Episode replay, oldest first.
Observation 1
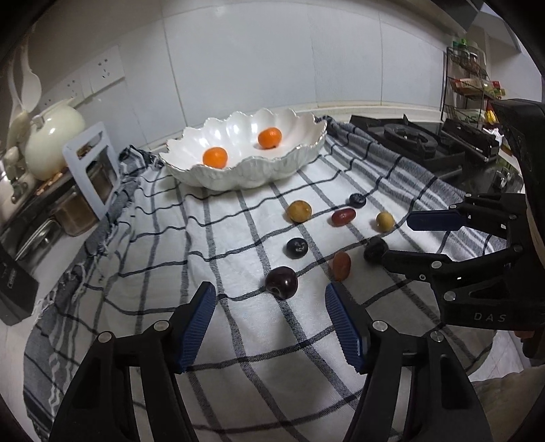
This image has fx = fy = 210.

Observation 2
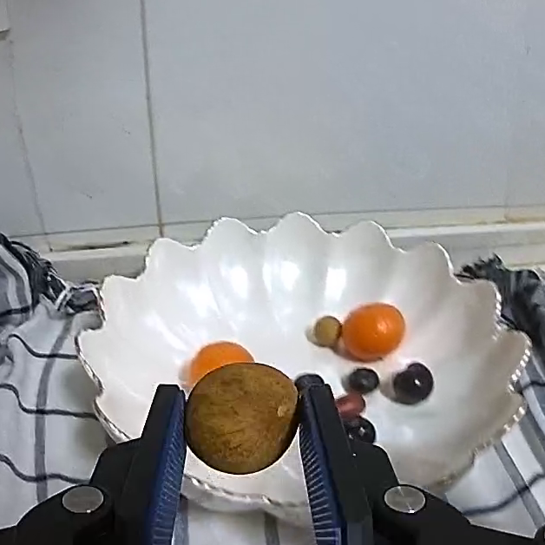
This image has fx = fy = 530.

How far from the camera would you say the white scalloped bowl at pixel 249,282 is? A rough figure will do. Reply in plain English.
It's about 434 mm away.

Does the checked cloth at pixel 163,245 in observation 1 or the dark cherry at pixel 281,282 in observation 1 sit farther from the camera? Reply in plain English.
The checked cloth is the farther one.

